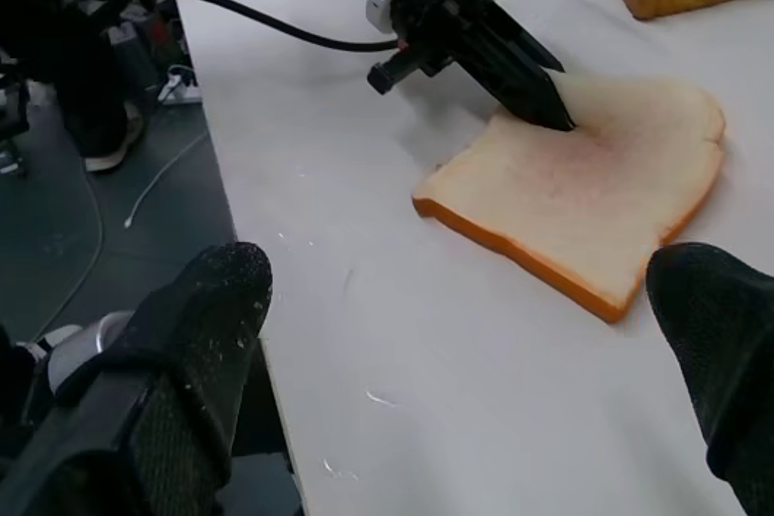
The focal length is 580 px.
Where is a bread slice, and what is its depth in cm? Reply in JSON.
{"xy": [576, 206], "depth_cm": 24.5}
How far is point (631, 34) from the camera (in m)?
0.330
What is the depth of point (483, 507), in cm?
18.4
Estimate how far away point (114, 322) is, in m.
0.398
